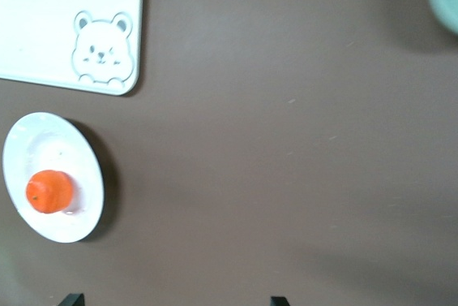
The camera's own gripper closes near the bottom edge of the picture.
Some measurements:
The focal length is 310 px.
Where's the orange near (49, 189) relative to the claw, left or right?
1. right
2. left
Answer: 2
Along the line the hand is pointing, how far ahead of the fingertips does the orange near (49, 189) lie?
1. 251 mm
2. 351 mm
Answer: 2
